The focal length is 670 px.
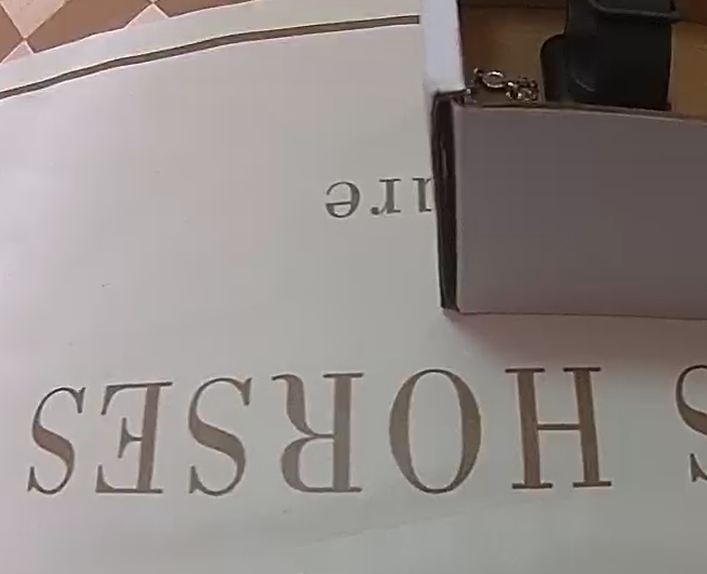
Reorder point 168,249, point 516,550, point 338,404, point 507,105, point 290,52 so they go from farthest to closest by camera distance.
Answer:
point 290,52 > point 168,249 > point 338,404 > point 516,550 > point 507,105

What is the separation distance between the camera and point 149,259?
0.587 feet

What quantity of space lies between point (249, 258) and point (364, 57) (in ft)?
0.26

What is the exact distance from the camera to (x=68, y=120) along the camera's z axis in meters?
0.21

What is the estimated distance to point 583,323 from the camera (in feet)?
0.50

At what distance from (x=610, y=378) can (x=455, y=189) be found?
63 mm

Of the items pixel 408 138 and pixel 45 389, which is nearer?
pixel 45 389

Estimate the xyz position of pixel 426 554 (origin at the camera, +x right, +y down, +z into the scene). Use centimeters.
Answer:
(1.6, 5.6, 13.2)

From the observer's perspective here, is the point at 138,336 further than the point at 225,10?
No

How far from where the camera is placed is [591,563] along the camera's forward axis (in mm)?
126

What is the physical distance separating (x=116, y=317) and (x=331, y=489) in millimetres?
76

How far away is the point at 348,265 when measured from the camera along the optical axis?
168 mm

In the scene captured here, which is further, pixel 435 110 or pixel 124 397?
pixel 124 397

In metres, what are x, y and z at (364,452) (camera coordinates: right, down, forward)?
(0.003, 0.037, 0.145)

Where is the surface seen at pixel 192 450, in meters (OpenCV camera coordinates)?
(-0.038, 0.038, 0.150)

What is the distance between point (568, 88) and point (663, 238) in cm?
6.9

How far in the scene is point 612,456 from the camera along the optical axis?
0.14 metres

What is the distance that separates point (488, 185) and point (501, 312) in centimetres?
5.2

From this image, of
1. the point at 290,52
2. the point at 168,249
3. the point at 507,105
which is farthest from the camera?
the point at 290,52

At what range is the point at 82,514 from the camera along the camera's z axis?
0.15 m

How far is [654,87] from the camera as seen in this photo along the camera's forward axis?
154 mm

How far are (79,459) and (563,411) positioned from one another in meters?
0.12

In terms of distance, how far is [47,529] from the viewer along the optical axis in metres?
0.15
